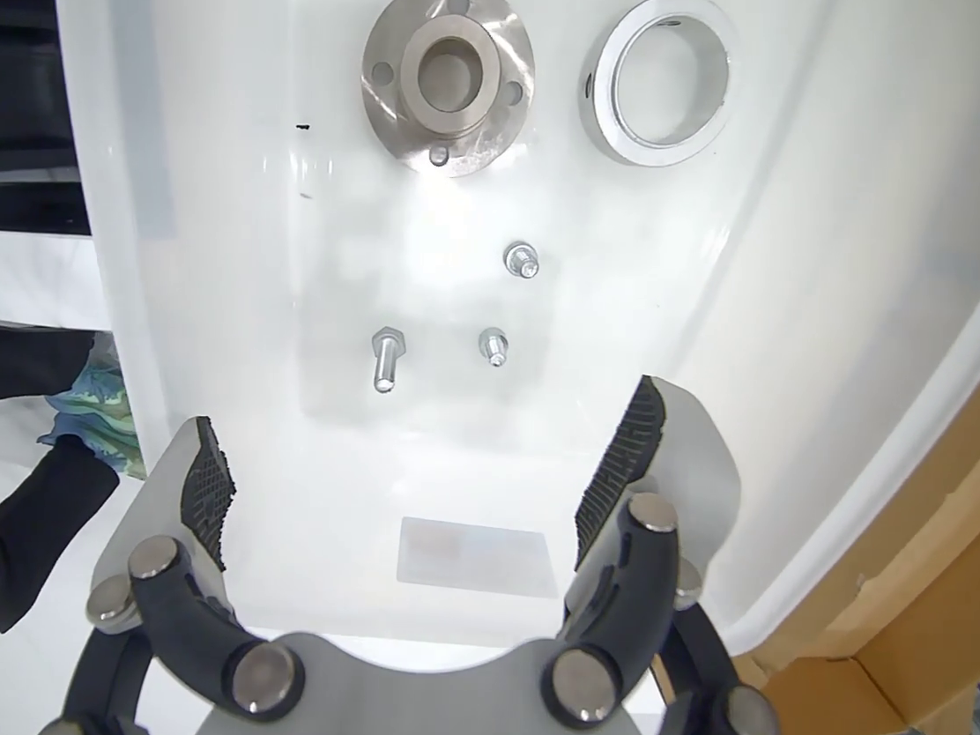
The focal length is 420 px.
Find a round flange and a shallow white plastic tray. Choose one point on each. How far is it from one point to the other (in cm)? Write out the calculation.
Round flange: at (459, 28), depth ~ 11.4 cm
Shallow white plastic tray: at (804, 273), depth ~ 16.9 cm
Gap across the image ~ 16.1 cm
Depth gap = 16.9 - 11.4 = 5.5 cm
Distance = sqrt(gap across the image**2 + depth gap**2) = sqrt(16.1**2 + 5.5**2) = 17.0 cm
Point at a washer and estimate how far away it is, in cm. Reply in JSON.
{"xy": [694, 18], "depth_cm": 12.0}
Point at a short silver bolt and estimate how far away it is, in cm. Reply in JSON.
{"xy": [494, 345], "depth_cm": 18.1}
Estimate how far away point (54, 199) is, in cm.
52.1
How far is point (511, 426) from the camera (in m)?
0.22
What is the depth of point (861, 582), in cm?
17.6
